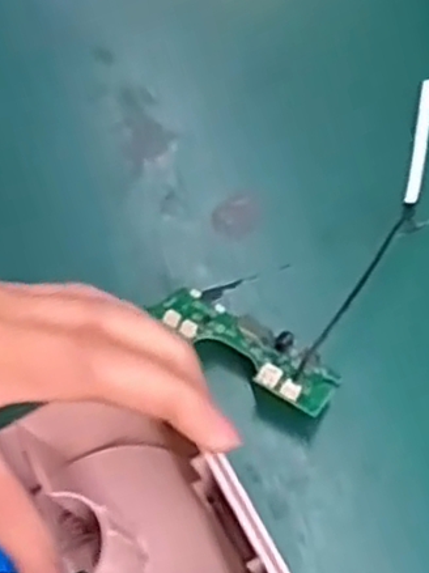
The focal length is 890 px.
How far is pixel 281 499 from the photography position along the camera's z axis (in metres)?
0.38

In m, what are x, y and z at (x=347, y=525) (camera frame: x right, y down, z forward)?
(0.058, 0.104, 0.379)

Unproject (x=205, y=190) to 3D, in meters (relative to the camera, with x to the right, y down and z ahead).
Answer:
(-0.004, -0.045, 0.445)

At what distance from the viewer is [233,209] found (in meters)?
0.44

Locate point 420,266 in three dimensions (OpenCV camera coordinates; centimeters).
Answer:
(9.7, -0.9, 42.3)

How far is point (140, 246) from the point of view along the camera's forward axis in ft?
1.43

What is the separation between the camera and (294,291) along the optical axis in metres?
0.42

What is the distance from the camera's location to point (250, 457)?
0.39m

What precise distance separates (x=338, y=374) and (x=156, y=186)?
0.13 metres

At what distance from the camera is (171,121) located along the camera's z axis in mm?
467

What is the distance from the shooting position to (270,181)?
446 millimetres

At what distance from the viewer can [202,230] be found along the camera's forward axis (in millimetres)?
436

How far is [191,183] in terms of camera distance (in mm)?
446
